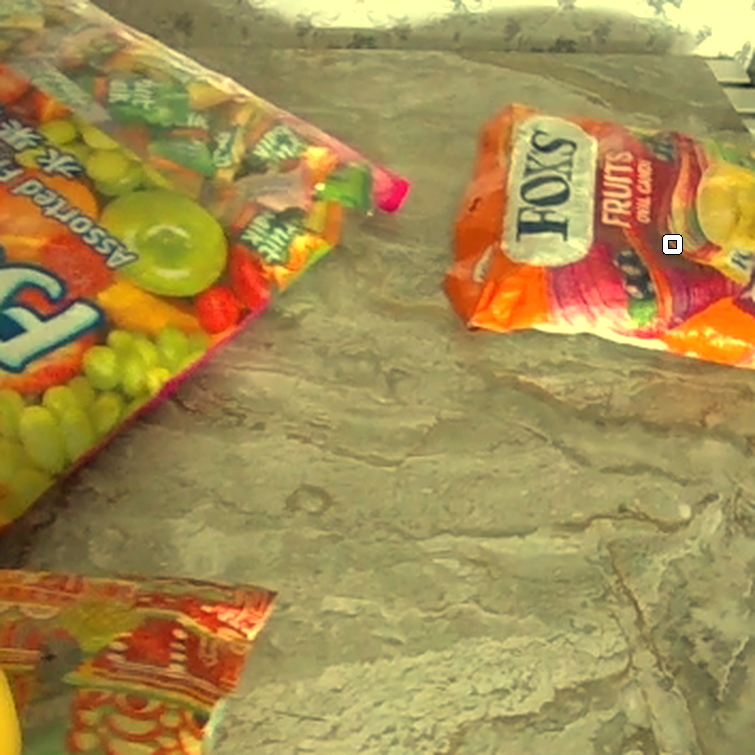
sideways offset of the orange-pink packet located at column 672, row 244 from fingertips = right 9.5 cm
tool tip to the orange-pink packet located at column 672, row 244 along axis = 23.6 cm
